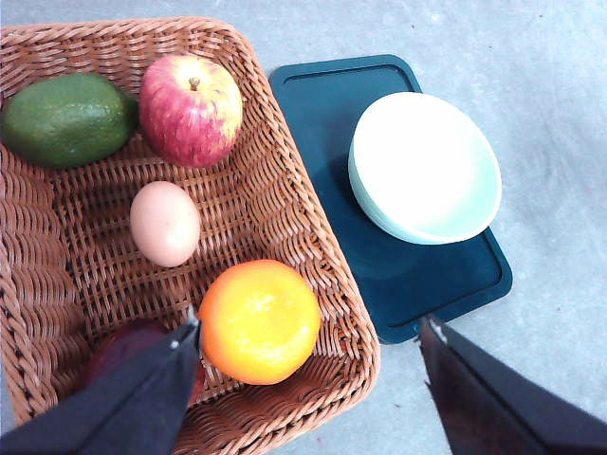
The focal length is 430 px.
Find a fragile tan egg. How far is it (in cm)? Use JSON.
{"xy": [165, 224], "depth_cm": 27.7}
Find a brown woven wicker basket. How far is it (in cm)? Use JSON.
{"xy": [57, 274], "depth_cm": 27.1}
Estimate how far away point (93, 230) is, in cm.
29.9
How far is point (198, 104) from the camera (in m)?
0.28
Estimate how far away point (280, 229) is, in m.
0.32
